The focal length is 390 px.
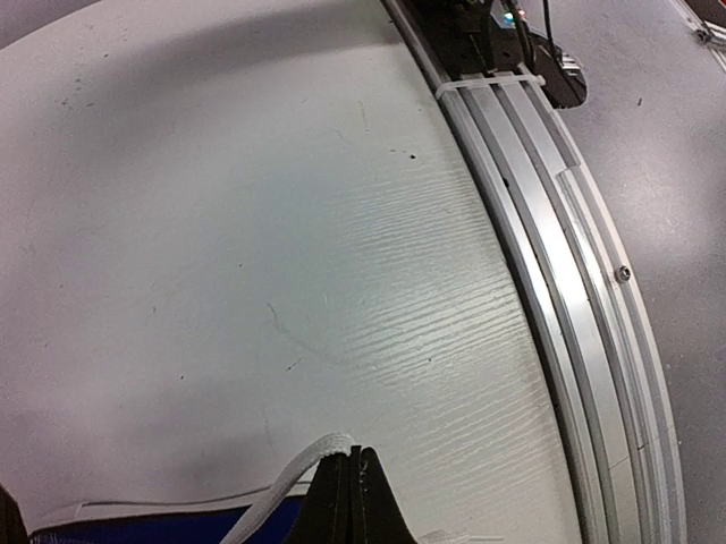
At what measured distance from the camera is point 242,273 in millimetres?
222

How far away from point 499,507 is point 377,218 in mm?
197

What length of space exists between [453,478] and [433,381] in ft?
0.200

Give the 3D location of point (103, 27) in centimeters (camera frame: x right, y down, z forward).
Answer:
(-24.8, -23.6, 27.8)

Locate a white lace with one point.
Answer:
(283, 476)

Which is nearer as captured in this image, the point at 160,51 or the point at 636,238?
the point at 636,238

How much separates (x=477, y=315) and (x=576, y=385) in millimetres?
81

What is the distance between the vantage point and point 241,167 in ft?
0.793

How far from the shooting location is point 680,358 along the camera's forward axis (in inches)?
8.37

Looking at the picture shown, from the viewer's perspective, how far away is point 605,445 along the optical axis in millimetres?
193

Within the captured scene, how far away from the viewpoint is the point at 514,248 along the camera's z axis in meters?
0.229

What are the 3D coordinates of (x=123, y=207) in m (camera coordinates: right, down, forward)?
(-0.156, -0.039, 0.229)

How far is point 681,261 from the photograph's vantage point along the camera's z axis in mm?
236

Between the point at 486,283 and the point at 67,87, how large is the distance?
381mm

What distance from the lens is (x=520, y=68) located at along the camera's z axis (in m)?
0.272

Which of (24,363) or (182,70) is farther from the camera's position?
(182,70)

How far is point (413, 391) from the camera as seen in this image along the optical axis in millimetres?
210

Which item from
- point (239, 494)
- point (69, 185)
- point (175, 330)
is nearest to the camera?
point (239, 494)
